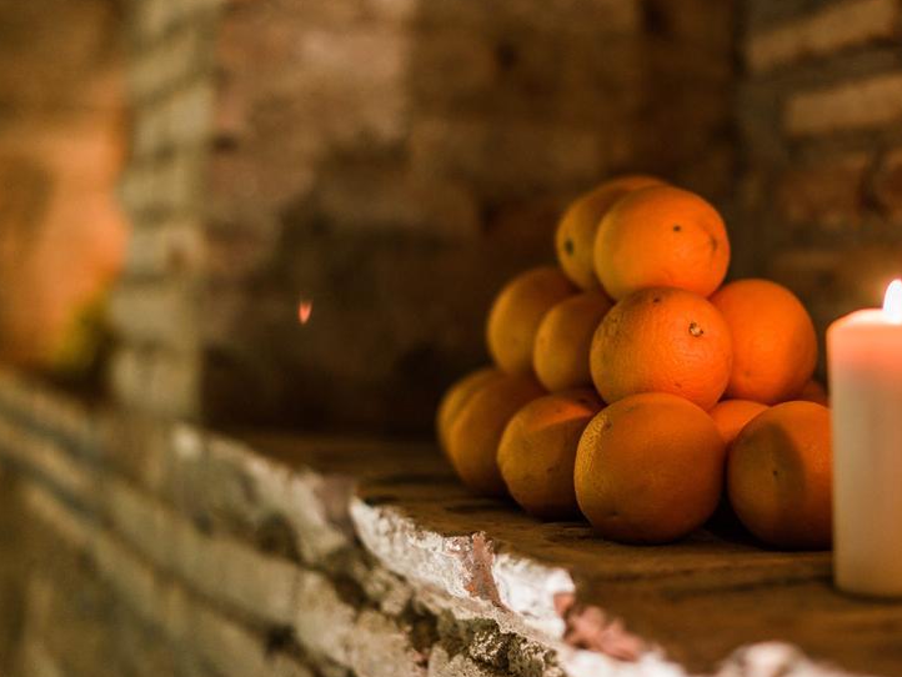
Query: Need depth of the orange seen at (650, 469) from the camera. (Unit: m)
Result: 0.909 m
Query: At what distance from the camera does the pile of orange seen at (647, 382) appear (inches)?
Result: 37.5 in
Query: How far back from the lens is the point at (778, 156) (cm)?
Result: 128.0 cm
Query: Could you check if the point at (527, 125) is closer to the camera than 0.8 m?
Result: No
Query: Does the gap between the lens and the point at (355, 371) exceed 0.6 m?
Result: Yes
